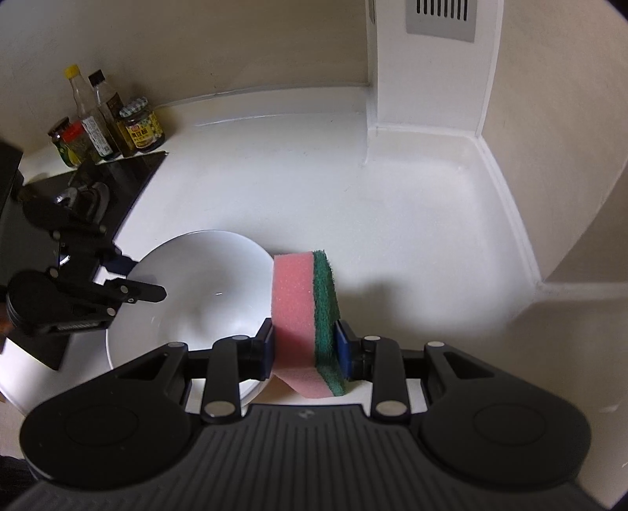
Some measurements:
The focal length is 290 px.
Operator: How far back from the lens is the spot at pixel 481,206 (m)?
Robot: 0.312m.
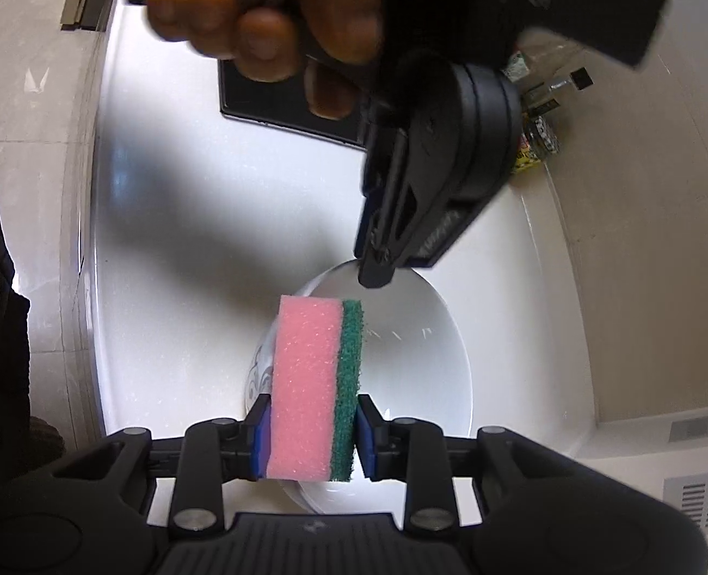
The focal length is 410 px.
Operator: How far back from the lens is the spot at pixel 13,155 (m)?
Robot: 0.812m.
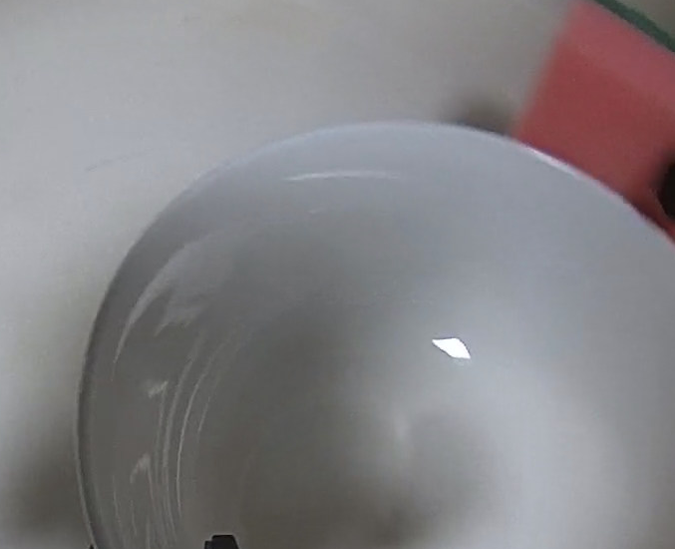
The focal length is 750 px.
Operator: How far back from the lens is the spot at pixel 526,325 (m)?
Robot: 0.205m.
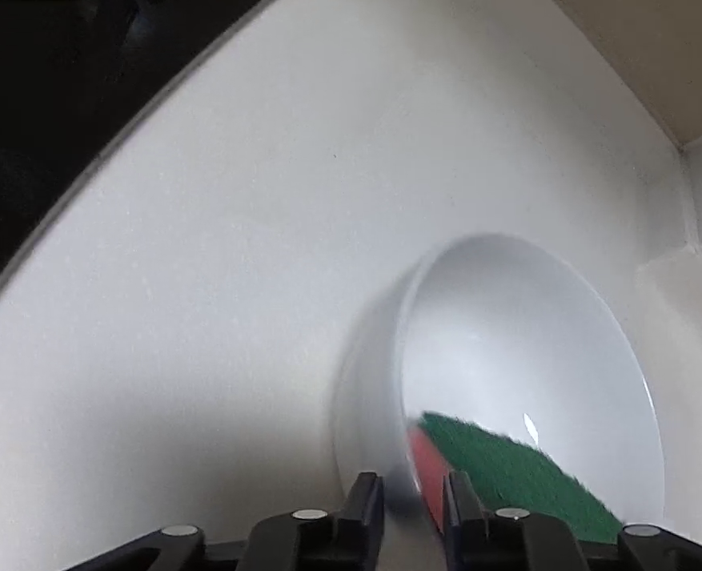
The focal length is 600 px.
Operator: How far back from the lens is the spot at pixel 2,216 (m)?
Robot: 0.188m.
